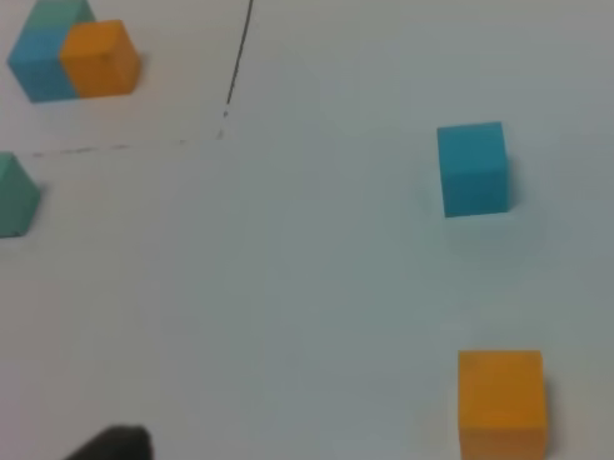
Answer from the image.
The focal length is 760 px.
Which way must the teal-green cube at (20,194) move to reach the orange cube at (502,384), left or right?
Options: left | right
right
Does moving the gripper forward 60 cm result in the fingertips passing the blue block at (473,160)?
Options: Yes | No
Yes
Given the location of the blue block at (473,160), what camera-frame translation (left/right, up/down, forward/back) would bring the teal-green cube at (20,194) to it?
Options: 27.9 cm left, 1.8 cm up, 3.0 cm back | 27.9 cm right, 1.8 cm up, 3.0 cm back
27.9 cm right, 1.8 cm up, 3.0 cm back
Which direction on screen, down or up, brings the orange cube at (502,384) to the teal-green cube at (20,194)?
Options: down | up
up
